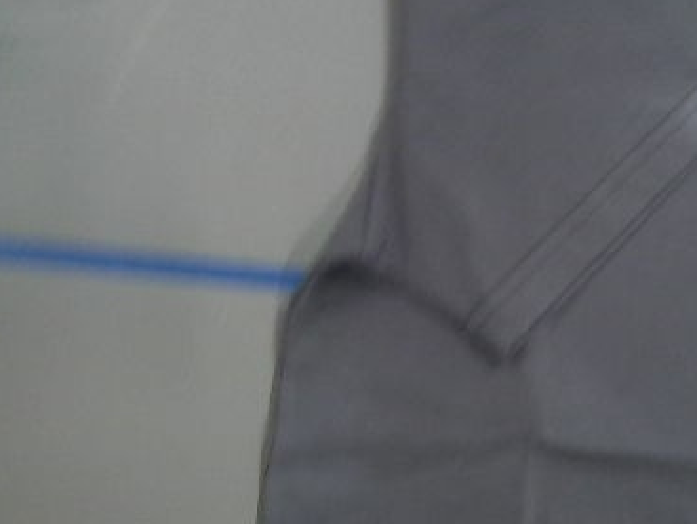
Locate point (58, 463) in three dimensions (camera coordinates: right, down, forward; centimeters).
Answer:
(-11.1, 7.8, 34.4)

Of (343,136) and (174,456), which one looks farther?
(343,136)

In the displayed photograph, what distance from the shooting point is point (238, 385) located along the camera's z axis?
357mm

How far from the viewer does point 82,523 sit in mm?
339

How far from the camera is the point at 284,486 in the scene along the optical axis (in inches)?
13.69

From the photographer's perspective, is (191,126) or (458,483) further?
(191,126)

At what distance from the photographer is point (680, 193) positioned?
39.0 centimetres

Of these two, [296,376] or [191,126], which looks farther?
[191,126]

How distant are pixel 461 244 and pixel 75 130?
16.7 centimetres

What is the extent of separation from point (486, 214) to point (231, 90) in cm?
12.1

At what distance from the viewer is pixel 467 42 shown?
0.40m

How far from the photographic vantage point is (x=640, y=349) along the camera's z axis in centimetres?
37.0

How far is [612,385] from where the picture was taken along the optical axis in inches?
14.40

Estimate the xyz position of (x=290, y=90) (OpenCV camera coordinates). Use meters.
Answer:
(-0.025, -0.074, 0.390)

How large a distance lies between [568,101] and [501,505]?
7.11 inches

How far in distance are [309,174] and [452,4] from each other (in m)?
0.10

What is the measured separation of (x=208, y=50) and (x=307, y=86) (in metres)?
0.04

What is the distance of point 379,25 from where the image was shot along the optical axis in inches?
15.80

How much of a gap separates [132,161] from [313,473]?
0.487 ft

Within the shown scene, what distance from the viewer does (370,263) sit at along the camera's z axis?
1.221ft

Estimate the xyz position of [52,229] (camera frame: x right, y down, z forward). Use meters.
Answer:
(-0.119, -0.013, 0.367)
